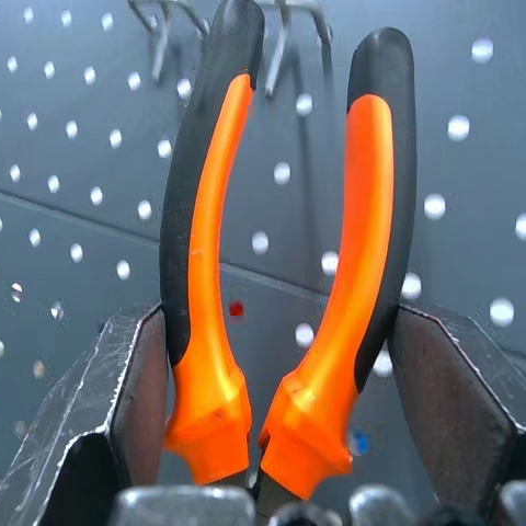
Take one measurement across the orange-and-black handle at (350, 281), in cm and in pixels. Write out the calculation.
True span ≈ 10.0 cm
Edge pixels: (298, 496), (409, 43)
Span in pixels = √((409 − 298)² + (496 − 43)²) = 466 px
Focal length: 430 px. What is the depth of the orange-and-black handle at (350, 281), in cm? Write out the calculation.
Distance = focal length × true span ÷ span in pixels = 430 × 10.0 ÷ 466 = 9.2 cm
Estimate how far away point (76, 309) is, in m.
0.18
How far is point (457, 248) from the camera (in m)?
0.13
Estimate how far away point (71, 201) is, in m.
0.18
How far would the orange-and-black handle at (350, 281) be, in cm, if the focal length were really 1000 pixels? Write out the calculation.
Distance = focal length × true span ÷ span in pixels = 1000 × 10.0 ÷ 466 = 21.5 cm
